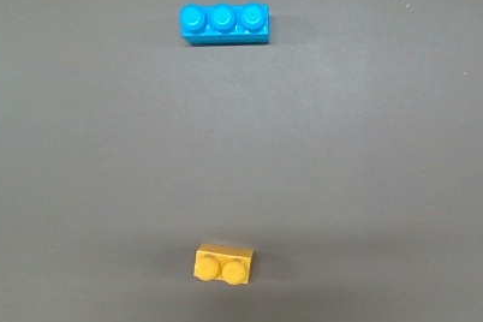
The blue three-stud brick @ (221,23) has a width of 45 mm.
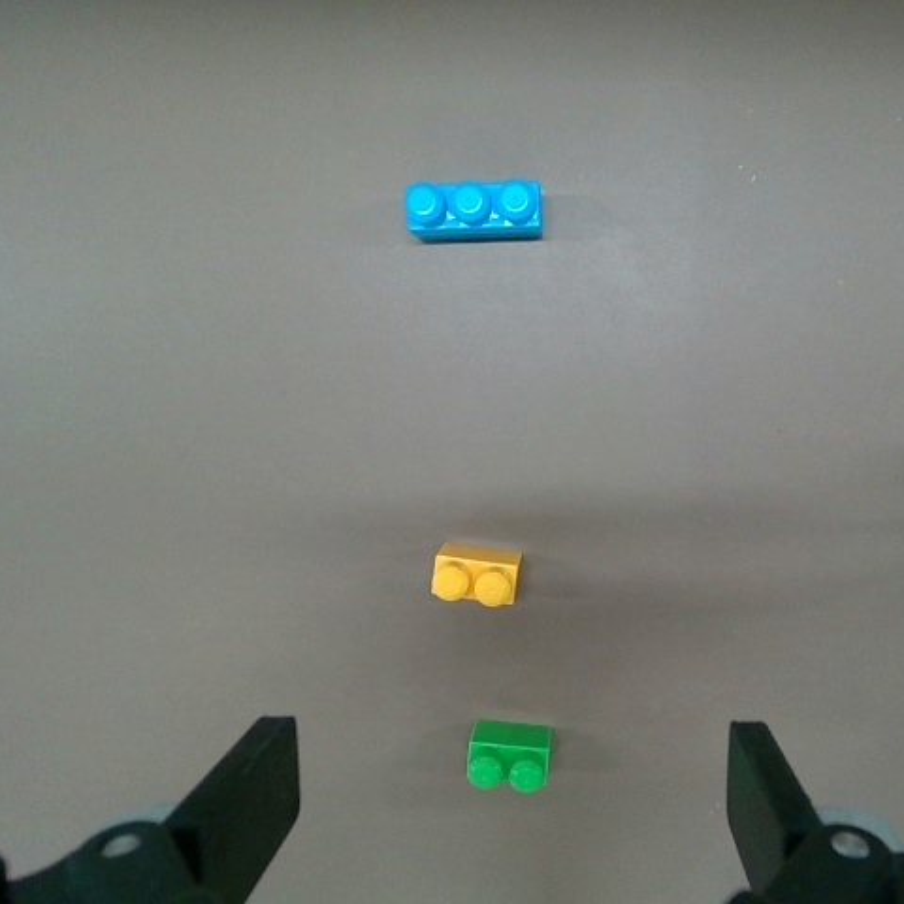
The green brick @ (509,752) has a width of 43 mm.
